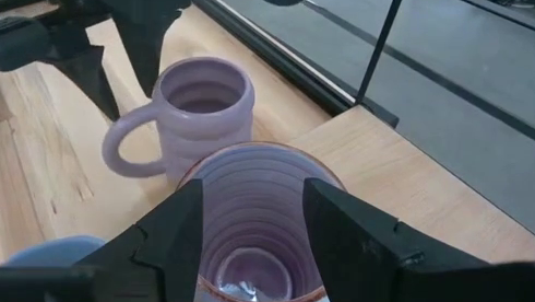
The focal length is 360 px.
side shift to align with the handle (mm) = left 65
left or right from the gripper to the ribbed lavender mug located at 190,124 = left
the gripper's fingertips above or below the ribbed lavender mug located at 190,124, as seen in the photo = below
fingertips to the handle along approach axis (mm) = 142
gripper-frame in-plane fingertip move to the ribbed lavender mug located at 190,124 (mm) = left 30, then down 25
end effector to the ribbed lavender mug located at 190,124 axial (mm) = 132
